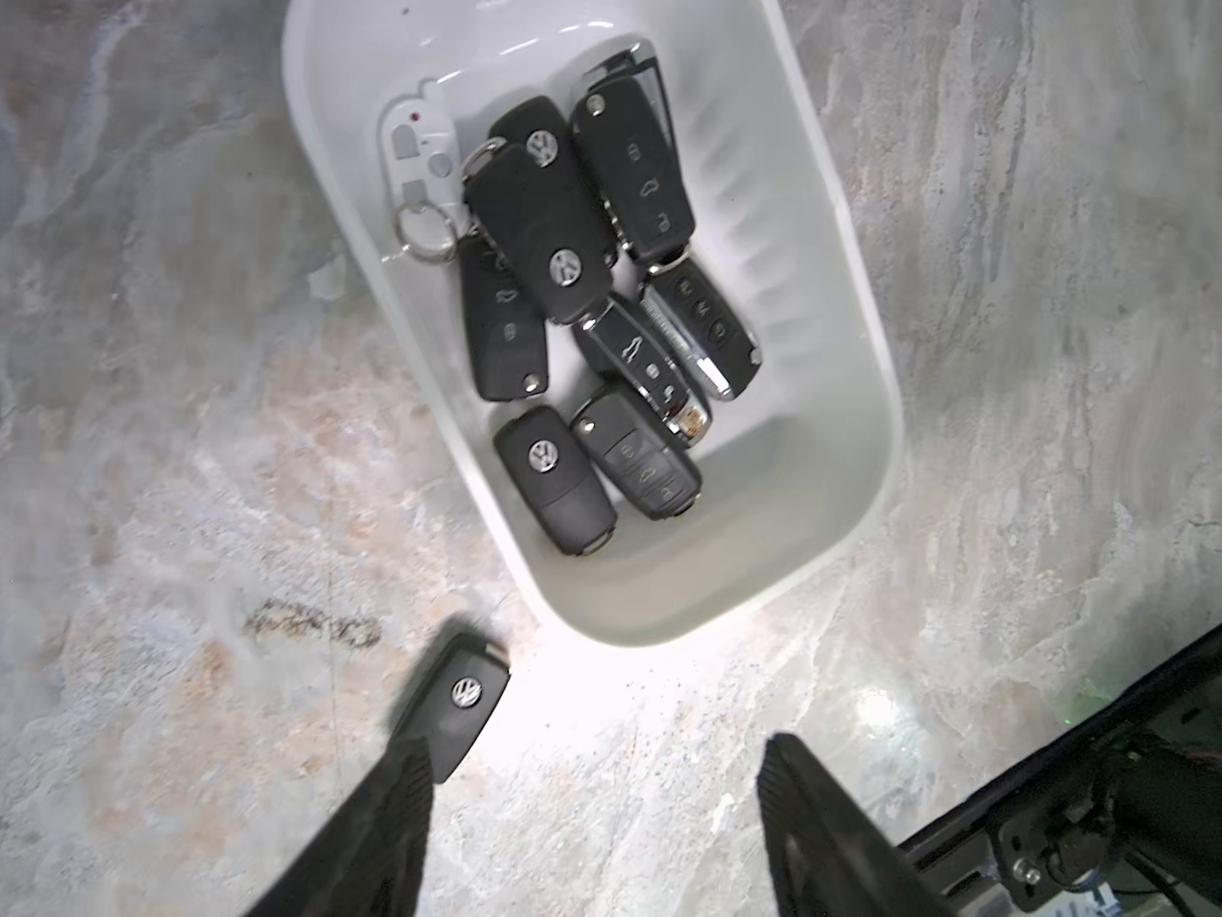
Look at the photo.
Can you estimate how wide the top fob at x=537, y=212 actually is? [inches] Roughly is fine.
2 in
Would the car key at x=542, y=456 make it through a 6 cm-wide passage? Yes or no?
yes
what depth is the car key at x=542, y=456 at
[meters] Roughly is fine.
0.23 m
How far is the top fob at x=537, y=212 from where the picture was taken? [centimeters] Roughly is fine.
20 cm
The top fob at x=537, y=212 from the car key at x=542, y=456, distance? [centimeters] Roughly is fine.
9 cm
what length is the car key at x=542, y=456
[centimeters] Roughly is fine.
7 cm
